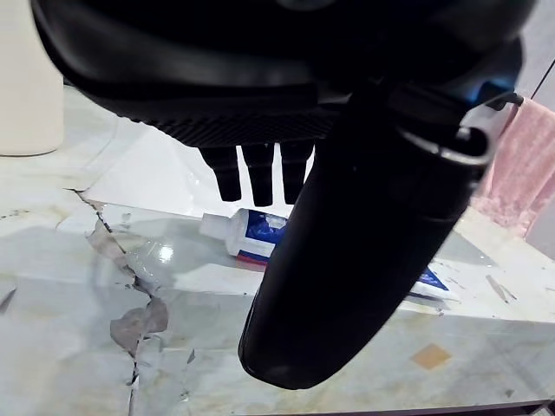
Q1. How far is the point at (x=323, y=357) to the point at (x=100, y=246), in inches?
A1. Approximately 5.4 inches.

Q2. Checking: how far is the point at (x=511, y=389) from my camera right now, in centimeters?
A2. Roughly 31.2 centimeters.

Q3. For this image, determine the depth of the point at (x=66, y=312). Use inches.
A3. I'd estimate 5.7 inches.

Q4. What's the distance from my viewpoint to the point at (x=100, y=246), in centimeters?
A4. I'd say 14.4 centimeters.

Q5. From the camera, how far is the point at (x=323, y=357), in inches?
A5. It's roughly 2.5 inches from the lens.

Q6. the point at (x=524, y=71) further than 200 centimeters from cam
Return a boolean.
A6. false

